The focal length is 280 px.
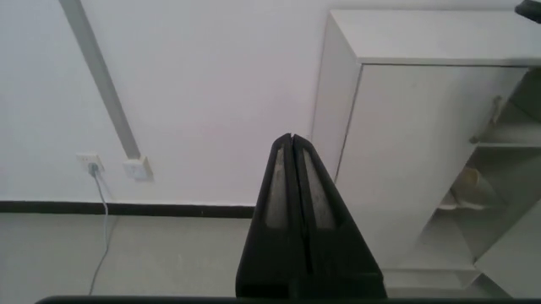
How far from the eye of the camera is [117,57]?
1.973ft

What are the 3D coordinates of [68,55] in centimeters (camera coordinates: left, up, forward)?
(44.2, 22.1, 60.1)

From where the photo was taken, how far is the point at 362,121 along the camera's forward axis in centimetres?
40.3

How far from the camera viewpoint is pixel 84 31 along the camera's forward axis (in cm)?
55.9

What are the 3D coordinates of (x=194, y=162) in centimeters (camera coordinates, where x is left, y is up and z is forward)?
(21.6, -1.9, 80.2)

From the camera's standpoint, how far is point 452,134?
425 millimetres

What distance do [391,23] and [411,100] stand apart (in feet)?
0.526

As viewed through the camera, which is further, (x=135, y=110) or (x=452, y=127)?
(x=135, y=110)

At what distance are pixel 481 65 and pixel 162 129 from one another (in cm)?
67.0

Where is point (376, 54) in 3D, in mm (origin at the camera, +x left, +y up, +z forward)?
(-136, 129, 348)

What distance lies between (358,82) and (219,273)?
27.57 inches

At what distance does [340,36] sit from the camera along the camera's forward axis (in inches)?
16.95

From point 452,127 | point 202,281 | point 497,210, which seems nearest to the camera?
point 452,127

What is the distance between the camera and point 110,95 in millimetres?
650

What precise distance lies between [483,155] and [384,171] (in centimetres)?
43.0

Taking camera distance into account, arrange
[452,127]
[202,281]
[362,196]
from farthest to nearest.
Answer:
[202,281], [362,196], [452,127]

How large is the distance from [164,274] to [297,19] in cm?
77.9

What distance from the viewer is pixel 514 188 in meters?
0.615

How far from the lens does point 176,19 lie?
1.804ft

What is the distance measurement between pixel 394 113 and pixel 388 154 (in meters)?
0.081

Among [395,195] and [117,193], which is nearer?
[395,195]

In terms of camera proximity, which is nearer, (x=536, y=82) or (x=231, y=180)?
(x=536, y=82)

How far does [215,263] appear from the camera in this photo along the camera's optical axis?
2.786ft
